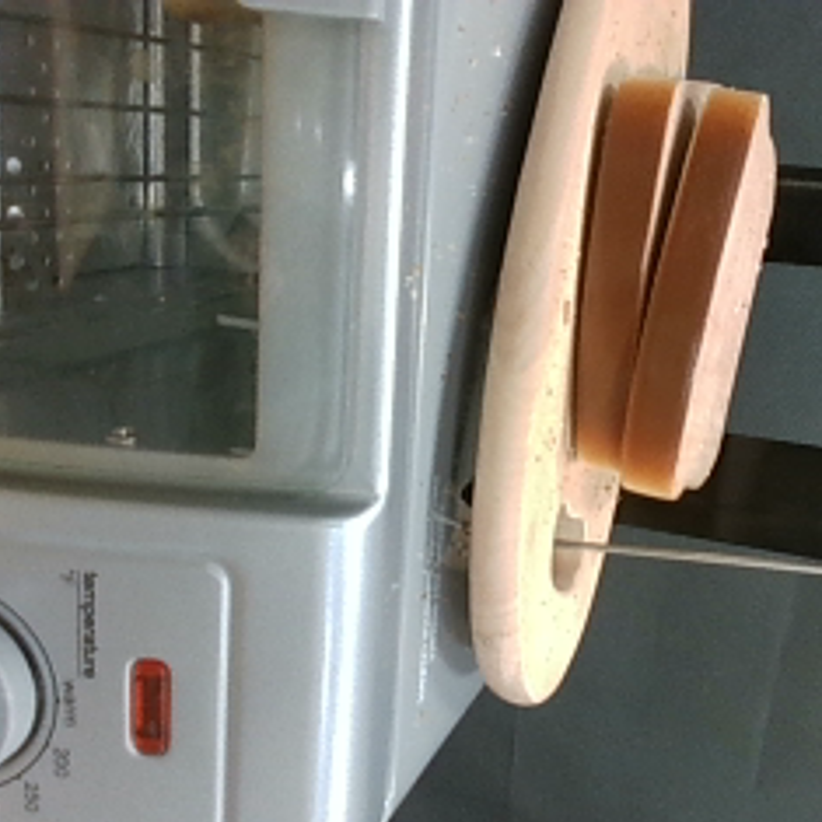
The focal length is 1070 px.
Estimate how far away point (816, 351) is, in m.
0.466
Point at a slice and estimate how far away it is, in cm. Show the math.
Position in the image: (697, 316)
Edges: (657, 493), (747, 94)
Span in pixels = sqrt((747 - 657)**2 + (493 - 94)**2) = 409 px
Real span ~ 8.3 cm
Distance = focal length * real span / span in pixels = 1070 * 8.3 / 409 = 21.7 cm
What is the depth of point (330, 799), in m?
0.201
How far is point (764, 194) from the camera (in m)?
0.240
